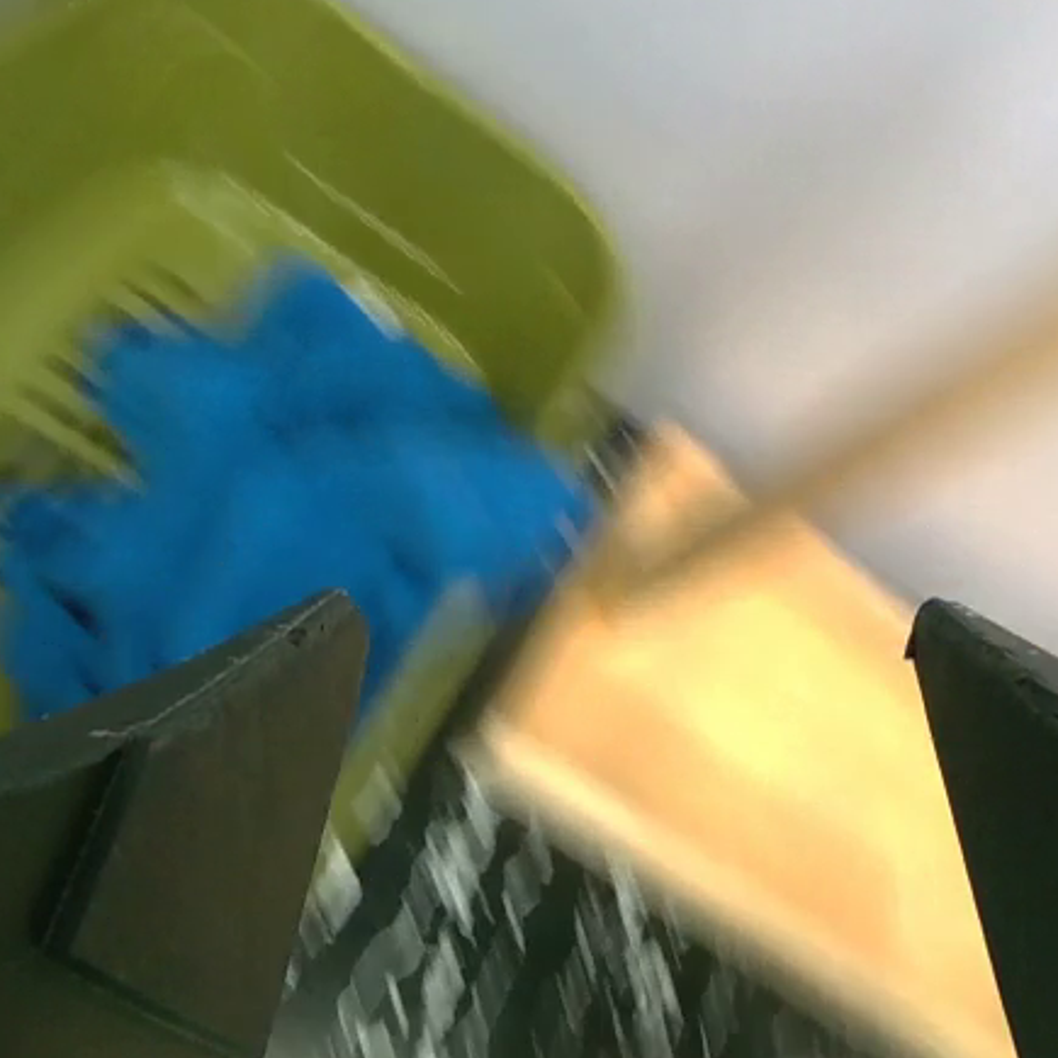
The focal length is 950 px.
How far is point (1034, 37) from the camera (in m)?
0.375
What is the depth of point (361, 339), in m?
0.509
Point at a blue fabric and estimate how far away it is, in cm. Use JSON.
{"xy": [307, 451], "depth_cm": 42.6}
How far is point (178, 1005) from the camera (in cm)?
9.1
